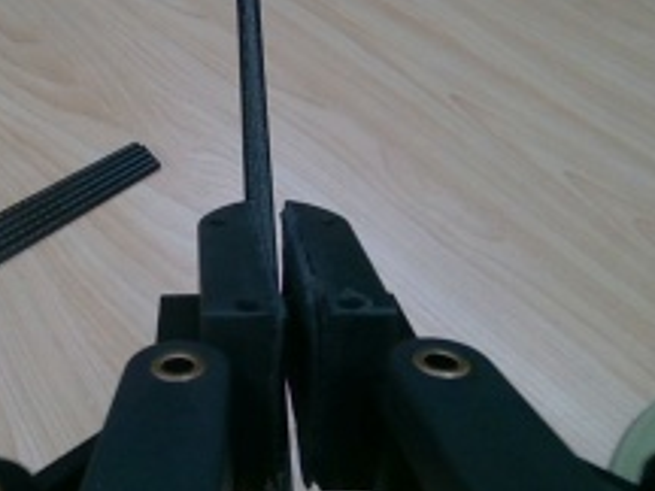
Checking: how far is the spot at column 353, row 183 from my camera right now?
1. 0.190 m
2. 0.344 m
2.
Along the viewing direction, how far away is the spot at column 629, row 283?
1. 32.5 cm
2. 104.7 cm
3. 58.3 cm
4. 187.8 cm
1.
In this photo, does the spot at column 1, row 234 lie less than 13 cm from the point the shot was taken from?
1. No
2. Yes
1.
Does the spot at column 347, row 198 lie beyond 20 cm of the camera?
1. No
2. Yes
2.
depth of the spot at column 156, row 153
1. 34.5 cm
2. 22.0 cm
1.
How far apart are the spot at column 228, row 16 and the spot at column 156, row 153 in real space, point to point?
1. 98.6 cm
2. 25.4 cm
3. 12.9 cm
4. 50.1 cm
3.
